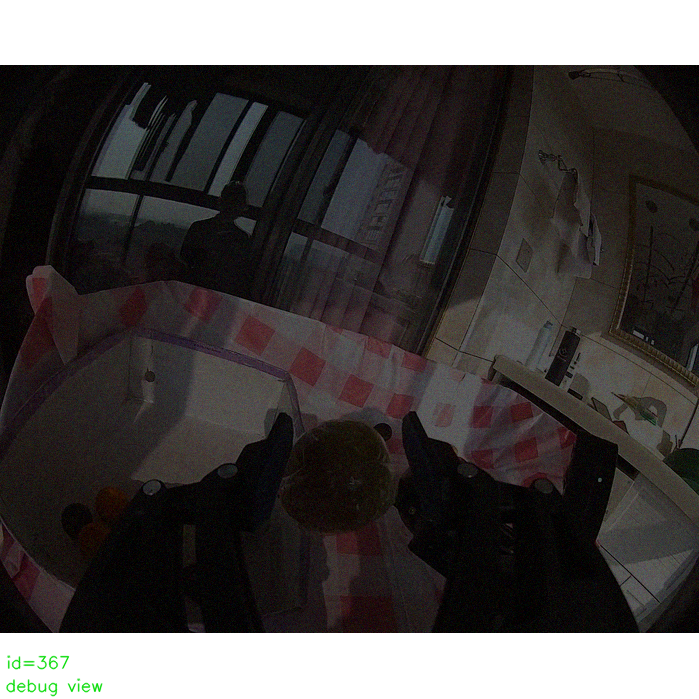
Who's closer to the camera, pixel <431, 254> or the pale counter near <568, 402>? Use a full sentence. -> Looking at pixel <431, 254> and the pale counter near <568, 402>, the camera sits closer to the pale counter near <568, 402>.
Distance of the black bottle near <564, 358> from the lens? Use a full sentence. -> The camera is separated from the black bottle near <564, 358> by 66.4 centimetres.
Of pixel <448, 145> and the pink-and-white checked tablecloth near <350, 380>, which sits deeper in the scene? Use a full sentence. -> Of pixel <448, 145> and the pink-and-white checked tablecloth near <350, 380>, the one sitting further away is pixel <448, 145>.
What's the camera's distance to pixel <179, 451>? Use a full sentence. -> The depth of pixel <179, 451> is 27.8 centimetres.
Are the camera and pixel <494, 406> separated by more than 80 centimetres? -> No
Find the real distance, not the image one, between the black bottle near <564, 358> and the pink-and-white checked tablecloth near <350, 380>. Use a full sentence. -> The distance of the black bottle near <564, 358> from the pink-and-white checked tablecloth near <350, 380> is about 71.0 centimetres.
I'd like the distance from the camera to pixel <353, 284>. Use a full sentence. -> Pixel <353, 284> has a depth from the camera of 78.1 centimetres.
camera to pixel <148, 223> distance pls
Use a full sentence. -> In this image, the depth of pixel <148, 223> is roughly 42.6 centimetres.
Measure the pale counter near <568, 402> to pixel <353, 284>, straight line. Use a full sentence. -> The segment joining the pale counter near <568, 402> and pixel <353, 284> has a length of 72.4 centimetres.
